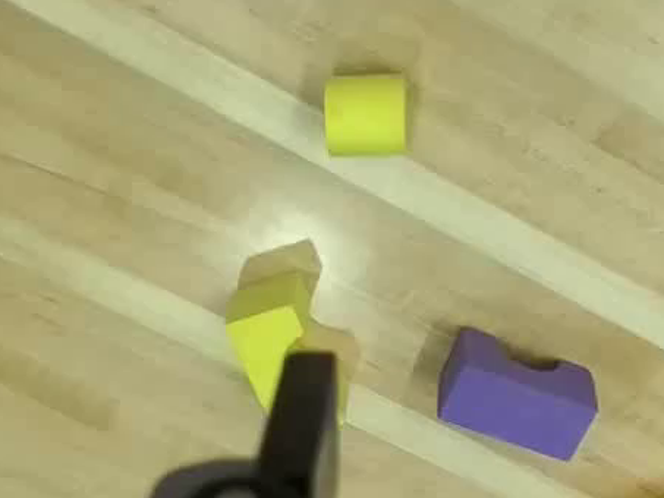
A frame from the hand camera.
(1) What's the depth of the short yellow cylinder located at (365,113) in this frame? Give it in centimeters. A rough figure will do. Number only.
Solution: 48
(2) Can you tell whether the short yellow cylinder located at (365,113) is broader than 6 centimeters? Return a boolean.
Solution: false
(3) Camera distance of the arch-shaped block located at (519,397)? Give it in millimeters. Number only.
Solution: 549
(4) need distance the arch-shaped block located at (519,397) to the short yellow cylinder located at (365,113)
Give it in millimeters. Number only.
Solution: 169
